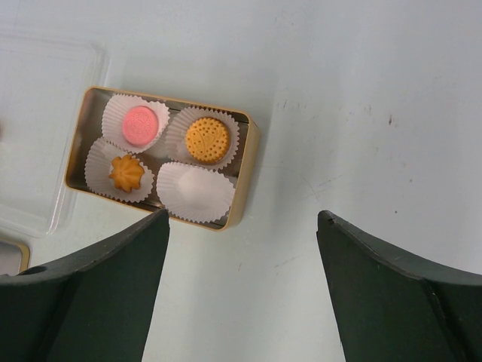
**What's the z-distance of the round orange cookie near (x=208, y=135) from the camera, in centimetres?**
I'd say 31.3 cm.

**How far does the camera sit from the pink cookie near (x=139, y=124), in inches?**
Its depth is about 13.3 in.

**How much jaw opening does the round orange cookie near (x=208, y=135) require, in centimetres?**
It measures about 4.9 cm.

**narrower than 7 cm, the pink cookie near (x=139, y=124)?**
yes

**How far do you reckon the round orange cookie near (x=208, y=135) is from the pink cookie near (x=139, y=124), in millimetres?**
It's about 87 mm.

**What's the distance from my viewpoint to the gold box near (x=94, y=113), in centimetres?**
It's 32.6 cm away.

